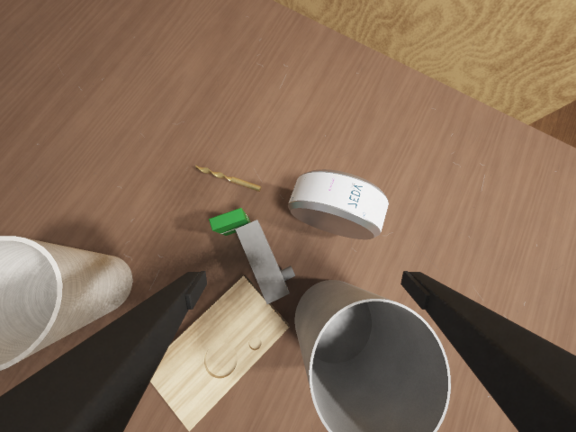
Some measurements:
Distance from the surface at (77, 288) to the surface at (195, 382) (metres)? 0.127
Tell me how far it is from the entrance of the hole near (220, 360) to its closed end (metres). 0.004
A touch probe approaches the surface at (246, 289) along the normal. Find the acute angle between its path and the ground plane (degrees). 89
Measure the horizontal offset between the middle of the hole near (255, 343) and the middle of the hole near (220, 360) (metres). 0.034
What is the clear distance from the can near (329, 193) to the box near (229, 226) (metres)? 0.040
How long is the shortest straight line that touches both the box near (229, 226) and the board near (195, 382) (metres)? 0.046
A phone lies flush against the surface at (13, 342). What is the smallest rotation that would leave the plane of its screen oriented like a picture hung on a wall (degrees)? 8
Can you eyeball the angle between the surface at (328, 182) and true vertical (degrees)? 64
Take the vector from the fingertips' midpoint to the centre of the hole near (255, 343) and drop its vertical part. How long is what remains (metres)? 0.079
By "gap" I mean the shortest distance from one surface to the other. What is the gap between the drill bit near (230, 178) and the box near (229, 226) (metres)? 0.031
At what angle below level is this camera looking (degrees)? 79
